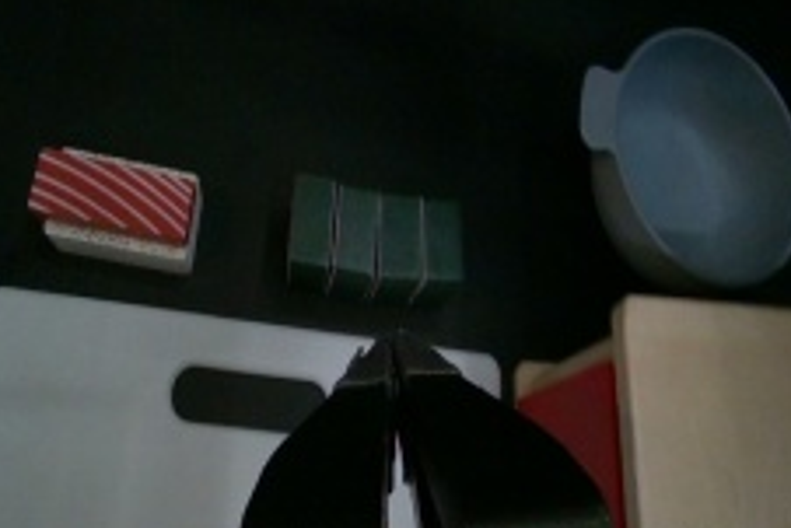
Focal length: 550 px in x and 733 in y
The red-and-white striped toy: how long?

0.080 m.

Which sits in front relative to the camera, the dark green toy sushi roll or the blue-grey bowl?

The dark green toy sushi roll.

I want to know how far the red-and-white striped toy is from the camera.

0.265 m.

